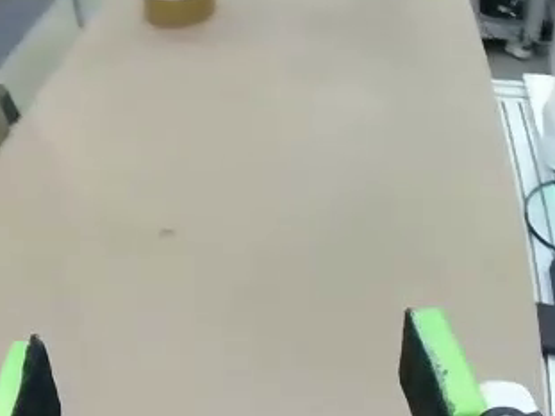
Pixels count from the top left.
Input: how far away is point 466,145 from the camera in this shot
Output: Approx. 71.8 cm
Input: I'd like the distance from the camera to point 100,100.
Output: Approx. 79.1 cm
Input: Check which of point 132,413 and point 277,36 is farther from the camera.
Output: Point 277,36
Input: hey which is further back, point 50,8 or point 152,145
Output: Point 50,8
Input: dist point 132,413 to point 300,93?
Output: Approx. 45.0 cm
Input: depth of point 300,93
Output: Approx. 79.2 cm
